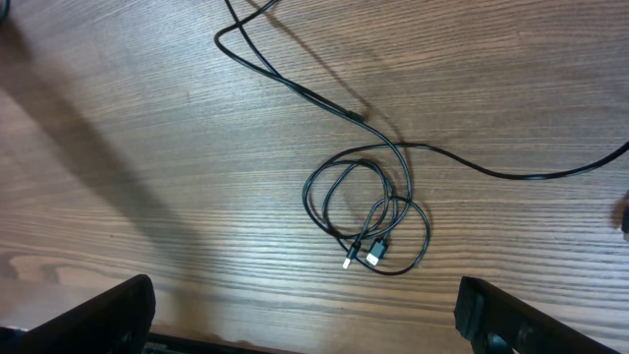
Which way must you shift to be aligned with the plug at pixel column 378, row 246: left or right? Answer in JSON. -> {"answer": "right"}
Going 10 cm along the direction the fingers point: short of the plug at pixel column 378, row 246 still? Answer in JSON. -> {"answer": true}
